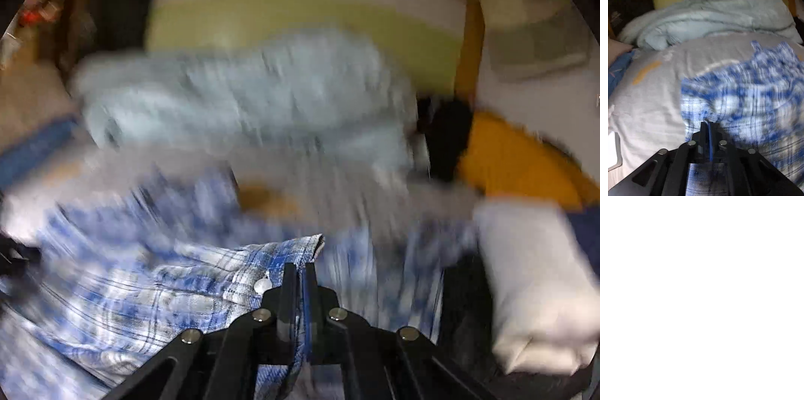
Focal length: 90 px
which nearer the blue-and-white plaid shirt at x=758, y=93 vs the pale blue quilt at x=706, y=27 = blue-and-white plaid shirt
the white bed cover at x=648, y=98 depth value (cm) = 18.8
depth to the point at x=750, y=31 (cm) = 38.1
